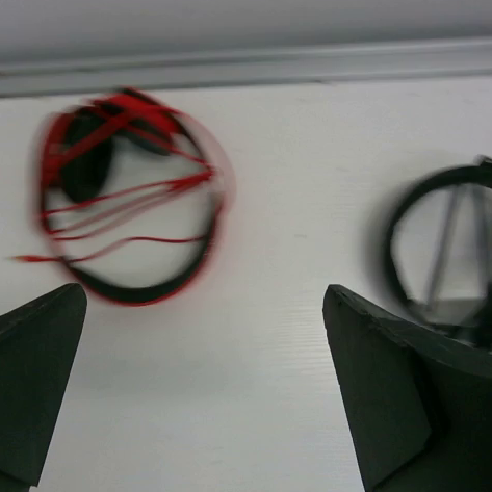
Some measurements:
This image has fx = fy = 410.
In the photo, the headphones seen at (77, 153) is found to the left of the gripper.
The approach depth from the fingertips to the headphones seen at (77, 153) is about 0.197 meters.
